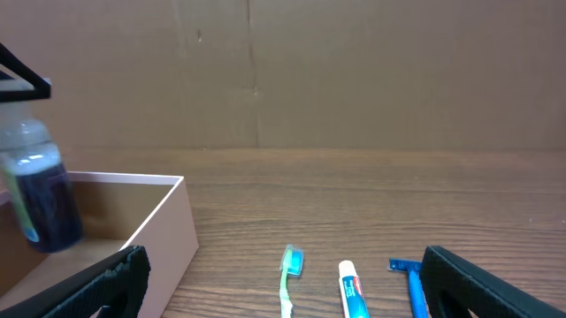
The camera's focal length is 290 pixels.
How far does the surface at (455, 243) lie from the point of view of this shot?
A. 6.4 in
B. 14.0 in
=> B
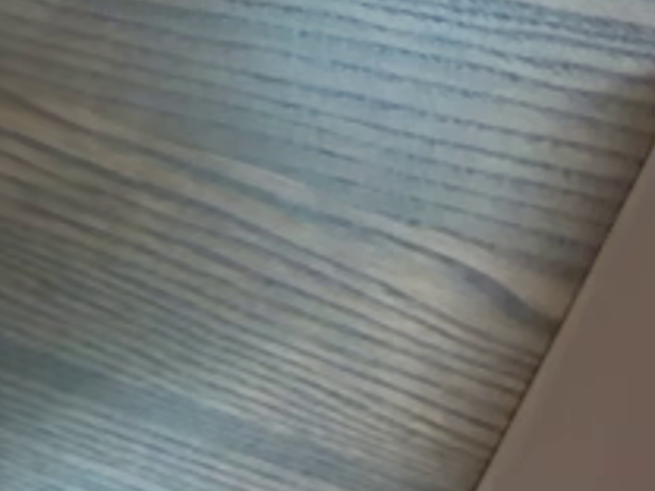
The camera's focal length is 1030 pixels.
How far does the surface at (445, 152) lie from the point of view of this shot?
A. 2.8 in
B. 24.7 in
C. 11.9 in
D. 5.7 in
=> C
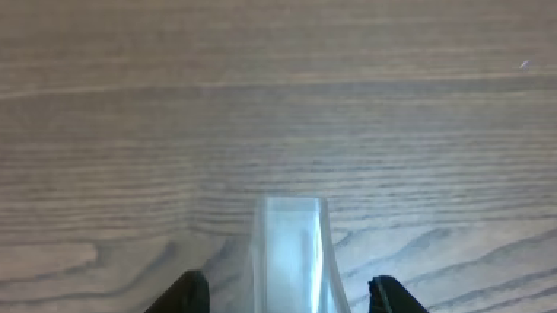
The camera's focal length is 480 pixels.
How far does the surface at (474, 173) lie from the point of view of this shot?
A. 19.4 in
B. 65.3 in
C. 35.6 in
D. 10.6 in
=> D
